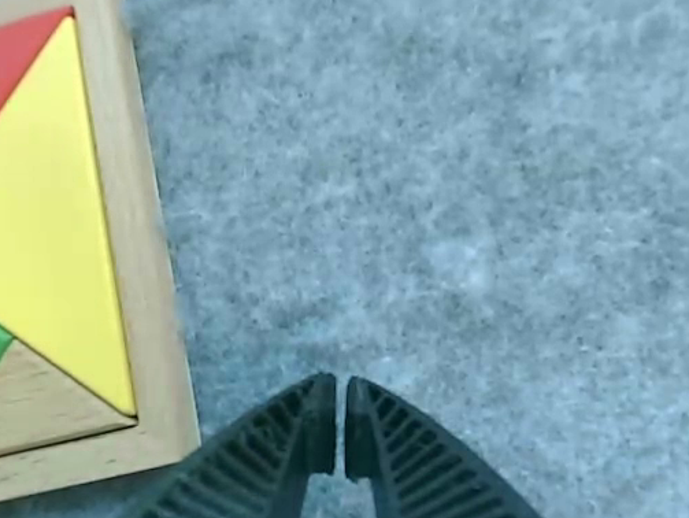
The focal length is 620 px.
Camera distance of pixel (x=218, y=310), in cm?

14.6

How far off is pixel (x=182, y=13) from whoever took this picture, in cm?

16.0

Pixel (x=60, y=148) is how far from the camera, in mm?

147

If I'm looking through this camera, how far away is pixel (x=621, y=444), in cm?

12.7

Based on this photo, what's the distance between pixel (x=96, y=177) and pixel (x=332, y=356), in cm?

6.8

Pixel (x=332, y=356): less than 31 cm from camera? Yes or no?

yes

